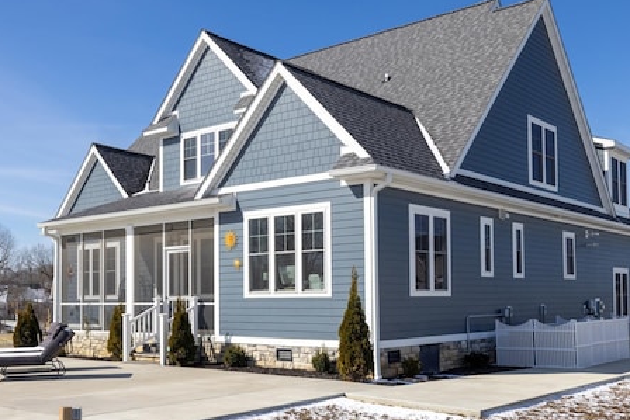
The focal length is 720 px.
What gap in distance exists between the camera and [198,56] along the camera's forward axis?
19.0 metres

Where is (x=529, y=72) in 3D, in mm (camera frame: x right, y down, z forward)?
(5423, -3484, 18247)

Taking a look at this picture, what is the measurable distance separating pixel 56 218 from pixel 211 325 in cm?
681

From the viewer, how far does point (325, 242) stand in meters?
13.5

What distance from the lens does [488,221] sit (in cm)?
1619

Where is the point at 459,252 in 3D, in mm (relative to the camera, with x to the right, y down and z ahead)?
(3024, 886, 15046)

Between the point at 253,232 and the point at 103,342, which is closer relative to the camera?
the point at 253,232

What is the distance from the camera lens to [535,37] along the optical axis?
18.7 meters

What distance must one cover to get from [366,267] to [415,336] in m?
1.98

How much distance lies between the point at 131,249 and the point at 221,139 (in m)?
3.56

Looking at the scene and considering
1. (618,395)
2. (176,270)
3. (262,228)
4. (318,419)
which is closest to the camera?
(318,419)

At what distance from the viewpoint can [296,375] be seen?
1326cm

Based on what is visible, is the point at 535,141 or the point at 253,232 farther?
the point at 535,141

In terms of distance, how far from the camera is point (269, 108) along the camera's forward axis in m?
14.7

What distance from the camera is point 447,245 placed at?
578 inches

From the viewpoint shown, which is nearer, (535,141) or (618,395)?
(618,395)

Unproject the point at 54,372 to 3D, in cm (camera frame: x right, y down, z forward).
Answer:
(-541, 338, 1472)

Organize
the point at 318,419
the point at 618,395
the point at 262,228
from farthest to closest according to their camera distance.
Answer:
1. the point at 262,228
2. the point at 618,395
3. the point at 318,419

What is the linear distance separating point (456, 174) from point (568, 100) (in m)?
7.14

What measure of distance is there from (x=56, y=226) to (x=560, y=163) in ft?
46.0

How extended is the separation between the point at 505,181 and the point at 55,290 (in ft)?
41.1

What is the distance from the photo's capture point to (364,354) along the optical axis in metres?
12.4

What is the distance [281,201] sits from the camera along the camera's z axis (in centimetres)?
1442
